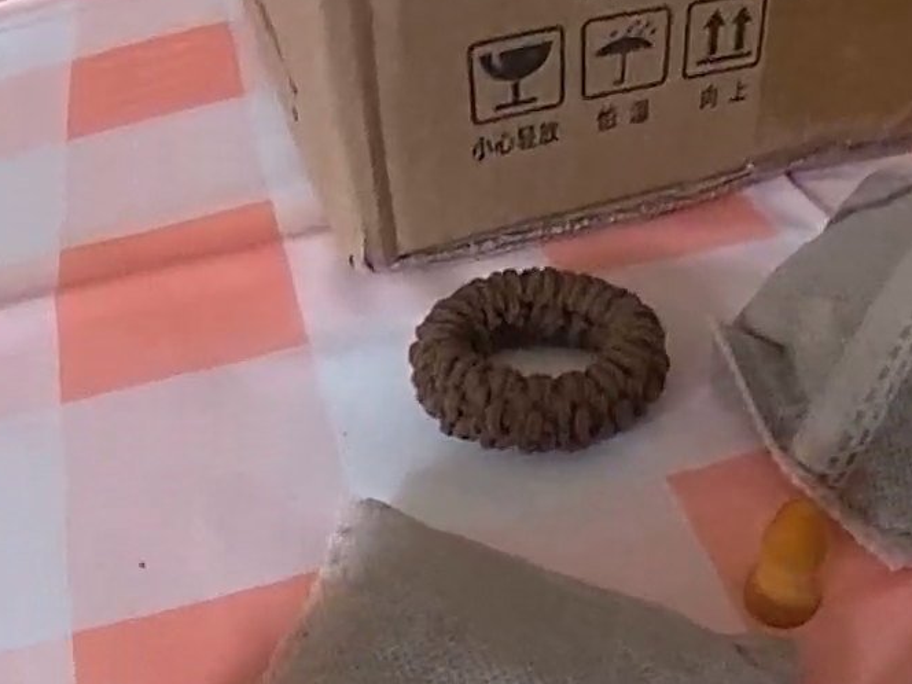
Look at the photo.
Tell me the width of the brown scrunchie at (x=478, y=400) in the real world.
Approximately 4.8 cm.
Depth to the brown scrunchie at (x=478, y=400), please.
About 18.3 cm from the camera.
